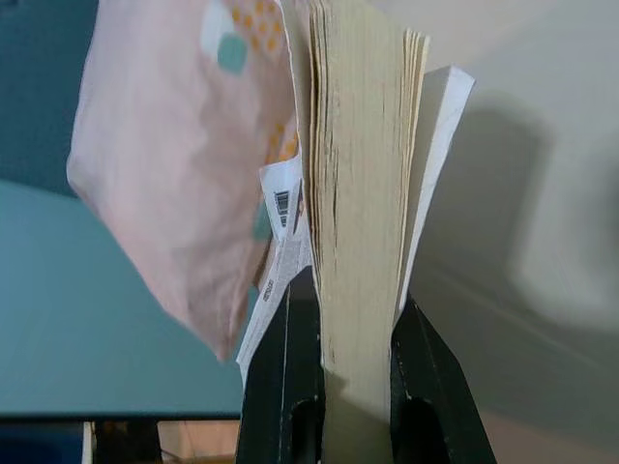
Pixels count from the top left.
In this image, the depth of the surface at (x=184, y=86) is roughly 29.5 centimetres.
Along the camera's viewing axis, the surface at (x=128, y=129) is 30.7 centimetres out.
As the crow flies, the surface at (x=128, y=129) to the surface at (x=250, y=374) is 29.3 centimetres.
